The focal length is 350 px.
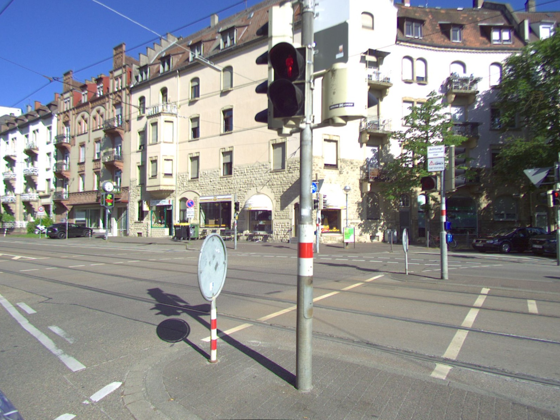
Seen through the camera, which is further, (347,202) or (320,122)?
(347,202)

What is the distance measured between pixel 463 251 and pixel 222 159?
18395 mm

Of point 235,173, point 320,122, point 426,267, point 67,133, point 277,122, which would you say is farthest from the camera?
point 67,133

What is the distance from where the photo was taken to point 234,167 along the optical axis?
90.6 ft

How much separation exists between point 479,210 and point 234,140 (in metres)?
20.0

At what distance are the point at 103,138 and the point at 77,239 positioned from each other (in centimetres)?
1120

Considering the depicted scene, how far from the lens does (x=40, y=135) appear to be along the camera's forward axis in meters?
46.4

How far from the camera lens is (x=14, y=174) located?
5115cm

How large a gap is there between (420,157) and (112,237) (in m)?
30.7

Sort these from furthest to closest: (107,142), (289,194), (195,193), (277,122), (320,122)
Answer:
(107,142)
(195,193)
(289,194)
(277,122)
(320,122)

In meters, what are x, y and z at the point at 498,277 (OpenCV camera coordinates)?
(6.09, 1.82, 10.15)

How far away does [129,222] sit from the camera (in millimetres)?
34959

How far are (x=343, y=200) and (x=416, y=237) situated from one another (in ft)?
23.8

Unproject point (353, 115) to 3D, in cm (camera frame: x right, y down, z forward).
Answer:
(57, -72, 278)

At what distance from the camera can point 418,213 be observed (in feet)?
89.8

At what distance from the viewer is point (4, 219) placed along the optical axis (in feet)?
146

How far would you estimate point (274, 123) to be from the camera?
10.1ft

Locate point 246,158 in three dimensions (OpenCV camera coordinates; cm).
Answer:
(-261, -389, 2705)

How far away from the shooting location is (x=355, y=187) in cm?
2551

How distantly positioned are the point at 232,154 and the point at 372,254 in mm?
14217

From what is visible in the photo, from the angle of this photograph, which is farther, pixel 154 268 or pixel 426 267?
pixel 426 267

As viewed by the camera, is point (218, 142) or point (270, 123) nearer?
point (270, 123)

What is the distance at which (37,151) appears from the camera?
46629mm
